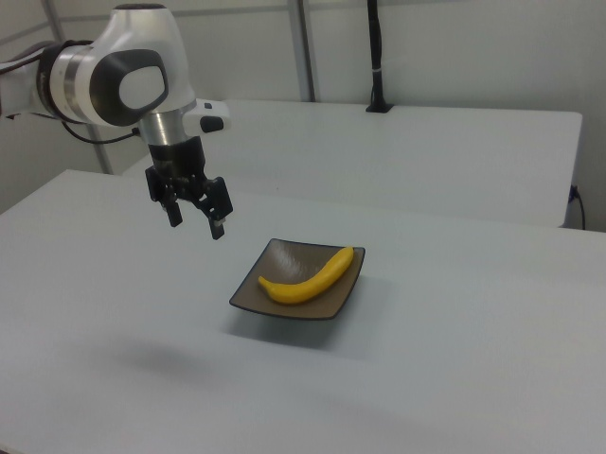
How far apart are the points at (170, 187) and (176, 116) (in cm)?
13.1
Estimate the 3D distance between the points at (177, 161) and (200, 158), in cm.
3.8
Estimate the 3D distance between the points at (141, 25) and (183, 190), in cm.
24.6
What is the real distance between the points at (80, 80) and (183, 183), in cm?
23.1
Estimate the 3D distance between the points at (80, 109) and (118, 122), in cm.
4.7
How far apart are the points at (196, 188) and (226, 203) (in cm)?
5.0
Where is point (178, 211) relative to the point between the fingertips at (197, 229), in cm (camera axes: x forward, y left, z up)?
1.7, 3.4, 2.9
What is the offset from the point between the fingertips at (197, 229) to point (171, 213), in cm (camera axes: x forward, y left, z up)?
0.5, 4.2, 2.6
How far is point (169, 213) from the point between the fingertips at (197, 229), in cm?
5.2
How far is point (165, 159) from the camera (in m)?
0.818
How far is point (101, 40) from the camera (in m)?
0.699
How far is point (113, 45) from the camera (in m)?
0.689
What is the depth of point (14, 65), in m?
0.700
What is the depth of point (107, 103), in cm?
67.9
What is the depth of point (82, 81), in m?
0.673
